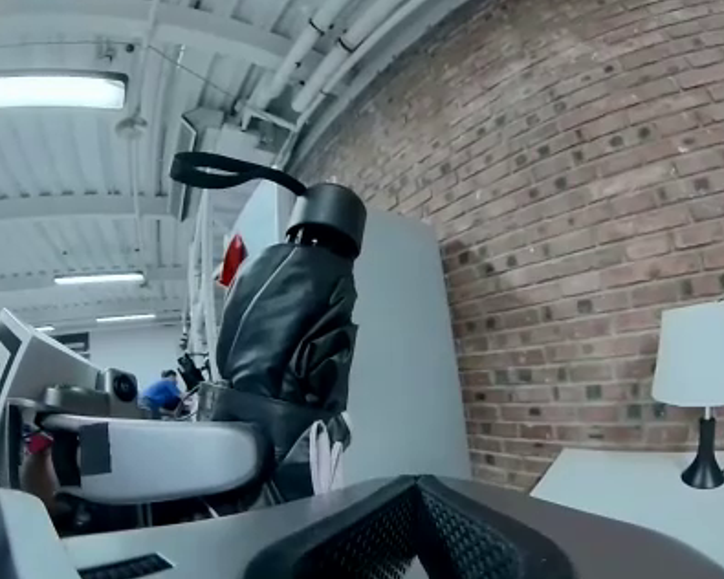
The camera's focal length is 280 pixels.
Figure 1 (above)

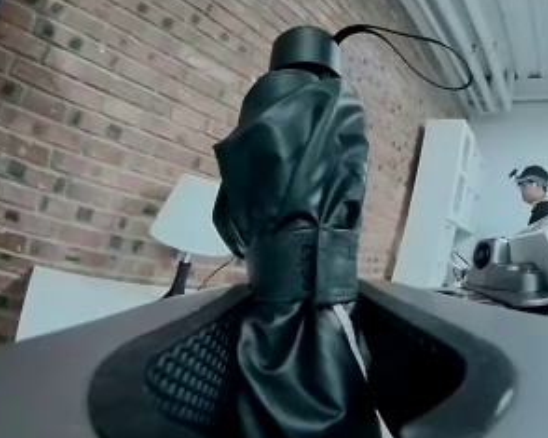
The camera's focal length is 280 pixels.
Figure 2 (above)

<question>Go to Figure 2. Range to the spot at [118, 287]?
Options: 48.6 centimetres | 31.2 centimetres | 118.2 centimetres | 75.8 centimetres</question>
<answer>75.8 centimetres</answer>
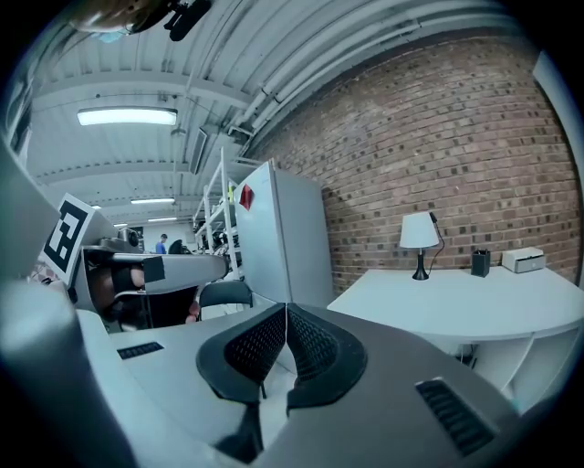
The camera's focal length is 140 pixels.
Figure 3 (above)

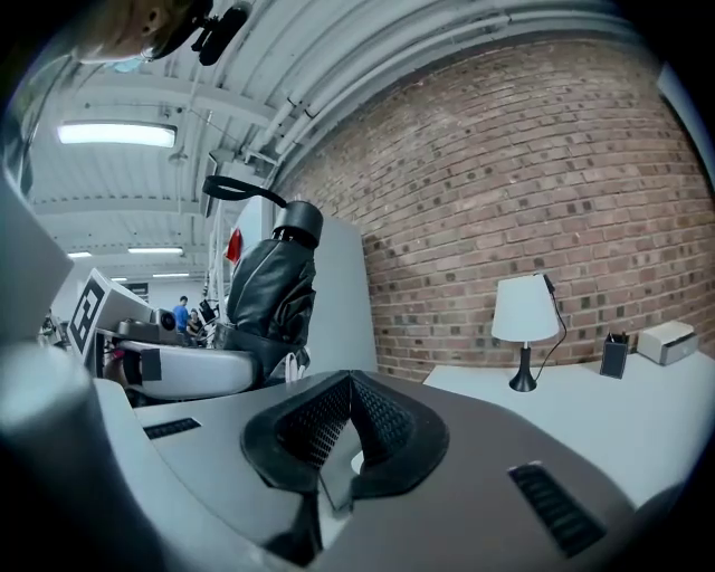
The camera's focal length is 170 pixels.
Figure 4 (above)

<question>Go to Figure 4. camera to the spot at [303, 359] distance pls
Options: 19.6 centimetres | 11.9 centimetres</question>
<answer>11.9 centimetres</answer>
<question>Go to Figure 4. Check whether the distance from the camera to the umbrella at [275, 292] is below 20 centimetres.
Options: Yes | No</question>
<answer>Yes</answer>
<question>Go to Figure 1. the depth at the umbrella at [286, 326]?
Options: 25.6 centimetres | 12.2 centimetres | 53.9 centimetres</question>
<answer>12.2 centimetres</answer>
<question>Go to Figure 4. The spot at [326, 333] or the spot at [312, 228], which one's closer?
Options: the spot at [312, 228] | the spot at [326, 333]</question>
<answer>the spot at [312, 228]</answer>
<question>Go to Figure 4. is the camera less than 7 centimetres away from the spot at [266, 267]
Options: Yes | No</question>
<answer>No</answer>
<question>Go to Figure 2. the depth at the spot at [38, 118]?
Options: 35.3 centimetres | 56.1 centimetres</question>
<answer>56.1 centimetres</answer>
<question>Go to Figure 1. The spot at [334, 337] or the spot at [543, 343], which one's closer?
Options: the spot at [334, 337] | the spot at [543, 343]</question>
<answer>the spot at [334, 337]</answer>
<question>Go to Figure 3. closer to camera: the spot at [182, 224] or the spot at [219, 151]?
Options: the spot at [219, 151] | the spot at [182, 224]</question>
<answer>the spot at [219, 151]</answer>
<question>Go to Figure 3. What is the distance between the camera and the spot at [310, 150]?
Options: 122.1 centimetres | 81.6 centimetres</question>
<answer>122.1 centimetres</answer>
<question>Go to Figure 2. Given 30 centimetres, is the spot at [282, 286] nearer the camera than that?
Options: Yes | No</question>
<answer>Yes</answer>
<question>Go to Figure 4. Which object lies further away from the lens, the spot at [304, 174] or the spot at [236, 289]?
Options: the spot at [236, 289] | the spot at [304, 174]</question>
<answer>the spot at [304, 174]</answer>
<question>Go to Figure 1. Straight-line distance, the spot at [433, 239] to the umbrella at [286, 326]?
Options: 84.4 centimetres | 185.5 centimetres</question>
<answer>84.4 centimetres</answer>
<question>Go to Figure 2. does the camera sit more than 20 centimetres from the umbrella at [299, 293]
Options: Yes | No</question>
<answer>No</answer>
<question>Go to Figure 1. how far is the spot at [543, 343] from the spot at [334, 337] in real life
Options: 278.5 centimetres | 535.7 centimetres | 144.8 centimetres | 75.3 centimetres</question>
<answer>75.3 centimetres</answer>
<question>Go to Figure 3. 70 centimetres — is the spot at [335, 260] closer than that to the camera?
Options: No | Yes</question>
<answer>No</answer>
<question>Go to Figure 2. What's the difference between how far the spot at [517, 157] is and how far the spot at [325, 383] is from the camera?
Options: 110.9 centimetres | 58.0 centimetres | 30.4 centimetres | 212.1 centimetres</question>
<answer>212.1 centimetres</answer>
